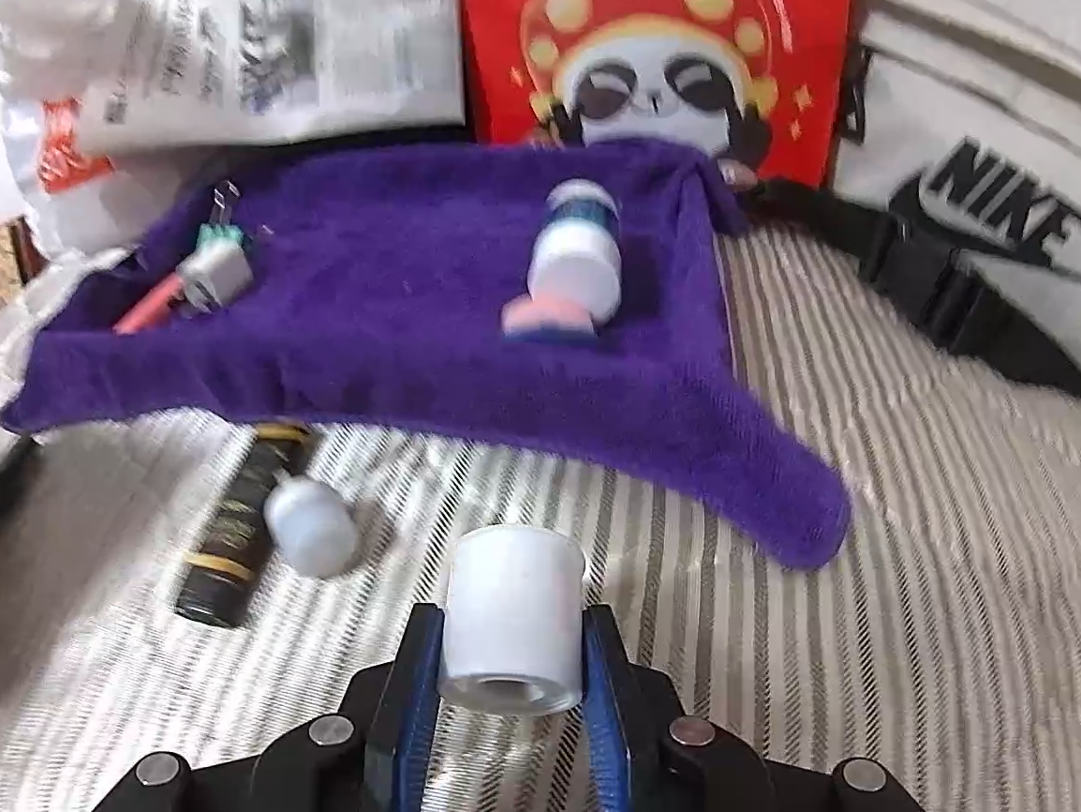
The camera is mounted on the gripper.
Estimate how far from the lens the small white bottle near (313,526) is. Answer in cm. About 15.5 centimeters from the camera.
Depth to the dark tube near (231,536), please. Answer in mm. Roughly 166 millimeters from the viewpoint.
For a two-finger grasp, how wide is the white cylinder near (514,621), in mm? About 27 millimeters across.
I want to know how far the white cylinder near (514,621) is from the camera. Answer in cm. The white cylinder near (514,621) sits about 10.3 centimeters away.
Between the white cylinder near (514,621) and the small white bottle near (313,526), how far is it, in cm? Around 7.8 centimeters, point to point.
